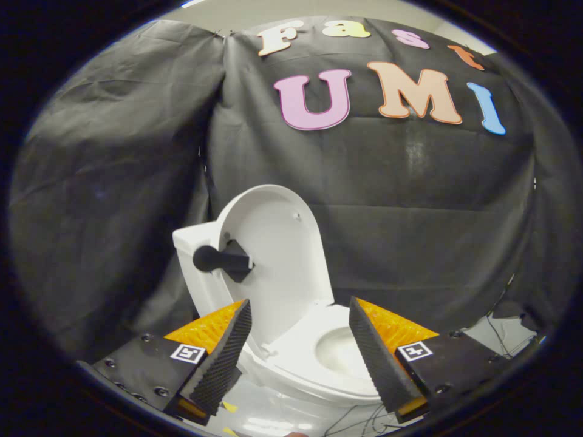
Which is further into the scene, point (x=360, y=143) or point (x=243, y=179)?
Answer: point (x=243, y=179)
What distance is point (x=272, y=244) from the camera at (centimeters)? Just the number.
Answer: 44.9
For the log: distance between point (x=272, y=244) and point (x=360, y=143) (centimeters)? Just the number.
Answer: 50.2
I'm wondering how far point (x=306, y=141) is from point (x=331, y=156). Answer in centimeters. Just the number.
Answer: 11.8
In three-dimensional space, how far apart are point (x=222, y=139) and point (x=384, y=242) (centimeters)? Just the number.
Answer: 83.0
